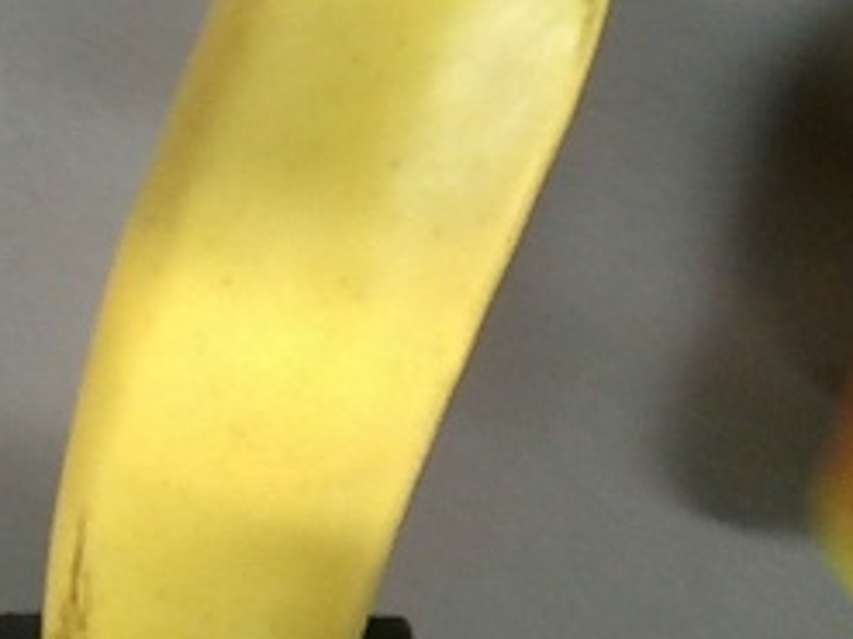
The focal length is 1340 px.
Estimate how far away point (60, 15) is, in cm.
20.5
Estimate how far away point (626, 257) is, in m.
0.217
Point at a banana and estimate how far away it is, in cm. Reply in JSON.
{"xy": [388, 63], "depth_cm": 11.0}
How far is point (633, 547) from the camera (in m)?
0.232
